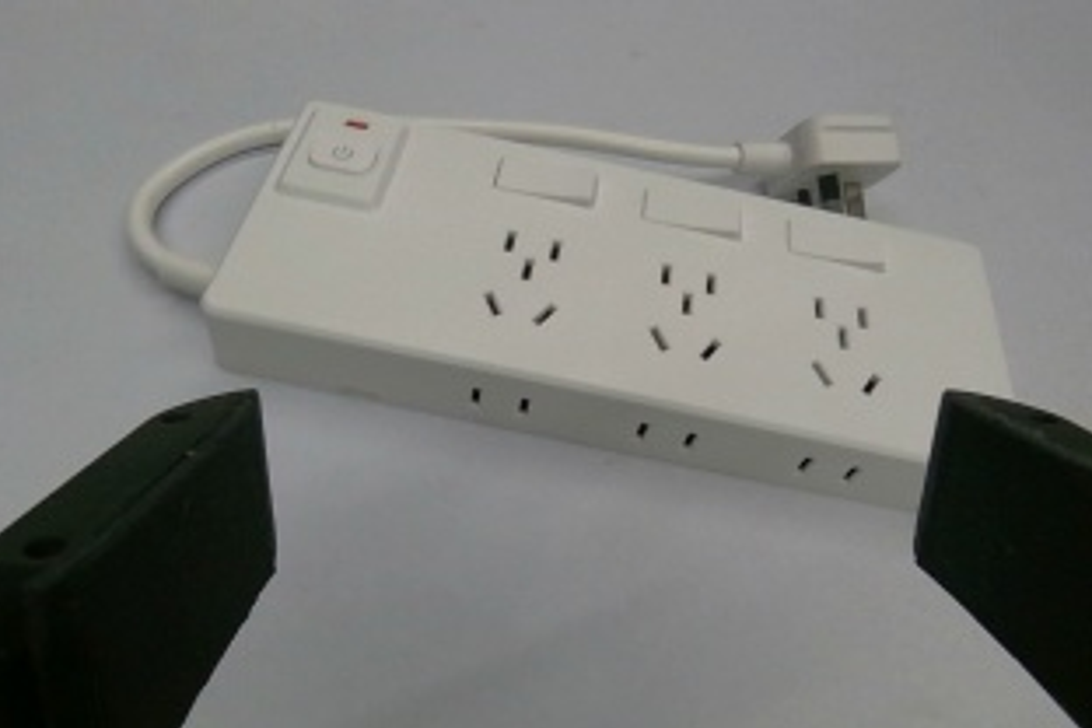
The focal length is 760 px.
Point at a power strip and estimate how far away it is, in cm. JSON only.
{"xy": [491, 281], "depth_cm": 20.1}
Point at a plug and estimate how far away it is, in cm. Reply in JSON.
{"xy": [848, 155], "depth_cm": 24.0}
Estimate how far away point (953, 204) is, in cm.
28.1
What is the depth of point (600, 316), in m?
0.200
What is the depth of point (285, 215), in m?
0.204
